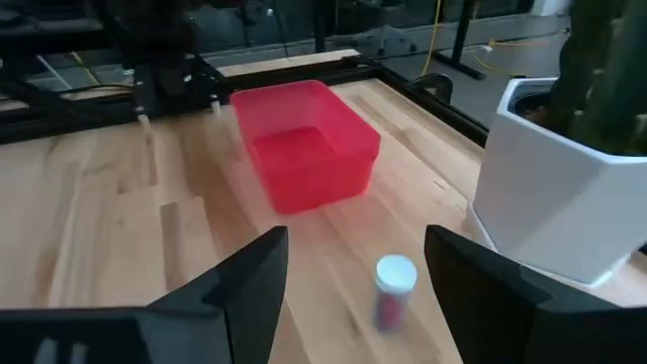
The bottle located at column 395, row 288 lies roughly one hundred thirteen millimetres from the fingertips.
